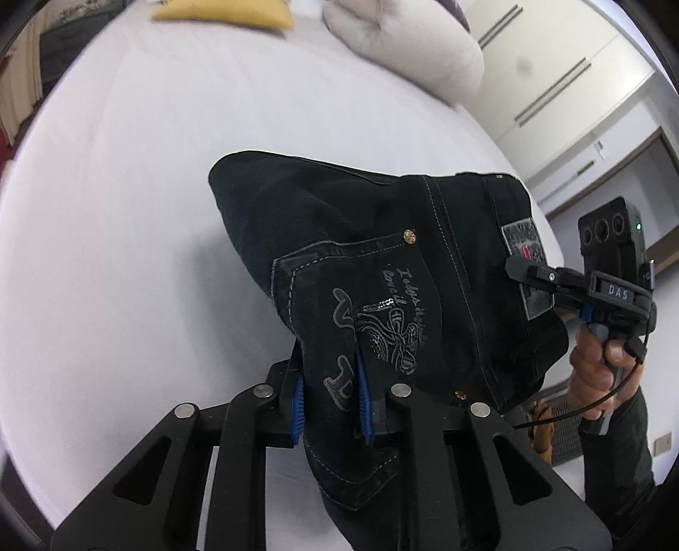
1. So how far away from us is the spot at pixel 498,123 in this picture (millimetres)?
1723 mm
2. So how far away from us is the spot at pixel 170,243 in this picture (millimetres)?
162 mm
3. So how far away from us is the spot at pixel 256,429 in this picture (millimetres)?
61 mm
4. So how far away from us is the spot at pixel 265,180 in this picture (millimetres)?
122 mm
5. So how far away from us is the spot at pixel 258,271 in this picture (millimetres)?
109 mm
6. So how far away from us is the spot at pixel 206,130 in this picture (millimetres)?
217 mm
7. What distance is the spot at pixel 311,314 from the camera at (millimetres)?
98 mm
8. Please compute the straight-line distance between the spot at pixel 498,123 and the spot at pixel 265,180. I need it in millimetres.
2593 mm
